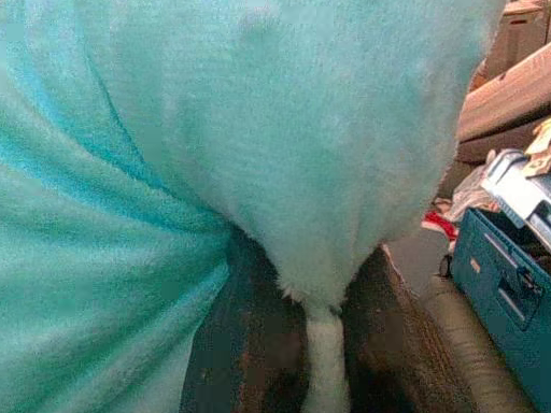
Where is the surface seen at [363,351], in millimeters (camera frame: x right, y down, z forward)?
(13, 21, 64)

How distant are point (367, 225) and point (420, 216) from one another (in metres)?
0.010

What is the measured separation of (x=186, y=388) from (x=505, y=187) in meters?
1.007

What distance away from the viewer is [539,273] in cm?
74.3

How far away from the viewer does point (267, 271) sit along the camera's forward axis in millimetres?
69

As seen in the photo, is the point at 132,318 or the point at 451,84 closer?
the point at 451,84

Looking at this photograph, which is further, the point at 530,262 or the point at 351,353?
the point at 530,262

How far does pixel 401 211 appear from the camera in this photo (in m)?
0.066

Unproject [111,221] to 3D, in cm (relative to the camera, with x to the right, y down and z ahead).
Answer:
(-3.3, 0.3, 8.9)

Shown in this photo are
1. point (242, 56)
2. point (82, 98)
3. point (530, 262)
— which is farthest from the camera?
point (530, 262)

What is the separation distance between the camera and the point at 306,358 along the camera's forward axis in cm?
6.5

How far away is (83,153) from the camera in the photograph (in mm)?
89

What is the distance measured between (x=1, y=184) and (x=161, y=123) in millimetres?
39

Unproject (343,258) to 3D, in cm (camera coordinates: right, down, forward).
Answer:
(1.0, 0.8, 6.7)

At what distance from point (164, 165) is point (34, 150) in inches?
1.18

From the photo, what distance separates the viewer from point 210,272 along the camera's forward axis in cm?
9.5

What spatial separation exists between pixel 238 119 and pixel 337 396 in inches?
1.74

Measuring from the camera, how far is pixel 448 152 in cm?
6.7

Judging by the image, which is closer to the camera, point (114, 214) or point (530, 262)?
point (114, 214)

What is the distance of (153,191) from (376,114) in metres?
0.049

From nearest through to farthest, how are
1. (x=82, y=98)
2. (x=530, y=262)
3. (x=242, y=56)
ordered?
1. (x=242, y=56)
2. (x=82, y=98)
3. (x=530, y=262)

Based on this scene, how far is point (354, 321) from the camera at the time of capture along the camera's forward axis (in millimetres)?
67

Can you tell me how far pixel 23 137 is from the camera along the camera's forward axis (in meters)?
0.090
